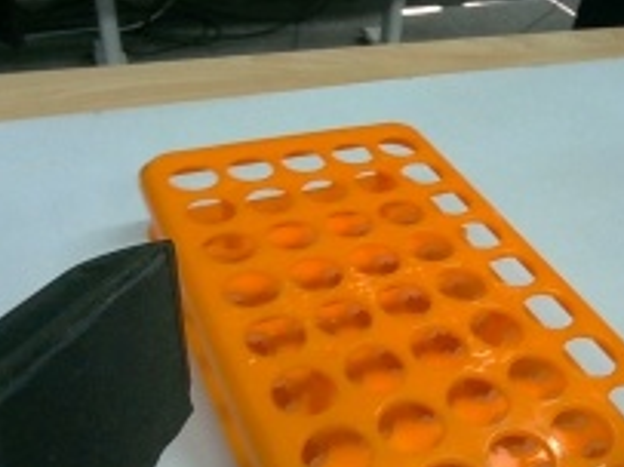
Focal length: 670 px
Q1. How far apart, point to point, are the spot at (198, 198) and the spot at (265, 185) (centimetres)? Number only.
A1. 2.6

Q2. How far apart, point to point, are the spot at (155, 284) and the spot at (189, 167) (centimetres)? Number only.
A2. 20.1

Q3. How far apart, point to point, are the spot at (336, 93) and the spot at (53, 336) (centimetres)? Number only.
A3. 38.7

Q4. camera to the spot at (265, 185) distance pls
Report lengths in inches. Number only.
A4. 10.7

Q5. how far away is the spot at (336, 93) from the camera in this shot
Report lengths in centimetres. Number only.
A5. 44.1

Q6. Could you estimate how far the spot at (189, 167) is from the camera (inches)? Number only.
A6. 11.0

